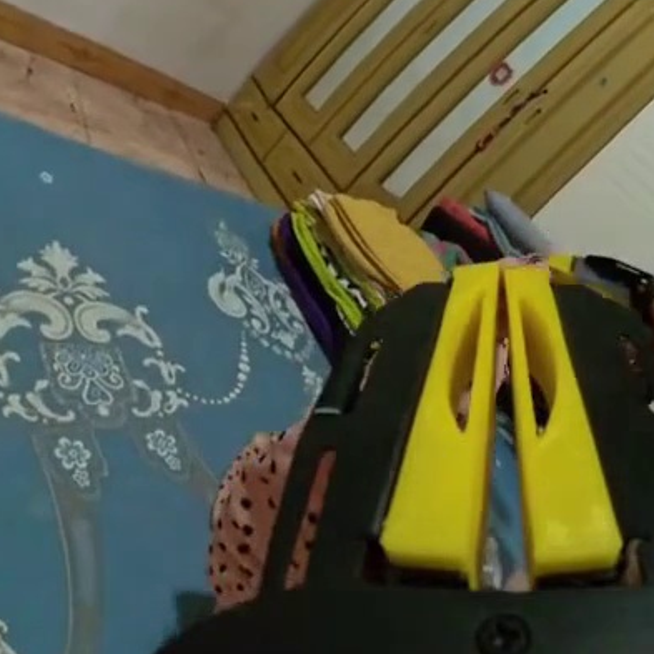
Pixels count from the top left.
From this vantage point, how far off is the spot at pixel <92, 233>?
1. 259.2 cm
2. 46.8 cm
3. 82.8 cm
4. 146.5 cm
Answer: 3.
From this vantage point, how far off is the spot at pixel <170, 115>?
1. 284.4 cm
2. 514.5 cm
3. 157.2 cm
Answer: 1.
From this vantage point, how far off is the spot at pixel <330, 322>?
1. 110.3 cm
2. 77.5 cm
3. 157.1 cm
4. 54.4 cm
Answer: 1.
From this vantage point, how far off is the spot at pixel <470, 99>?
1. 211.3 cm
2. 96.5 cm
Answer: 1.
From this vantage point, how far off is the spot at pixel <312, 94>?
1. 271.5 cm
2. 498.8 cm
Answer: 1.
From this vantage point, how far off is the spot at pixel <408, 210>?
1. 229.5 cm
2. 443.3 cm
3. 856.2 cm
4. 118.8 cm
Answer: 1.
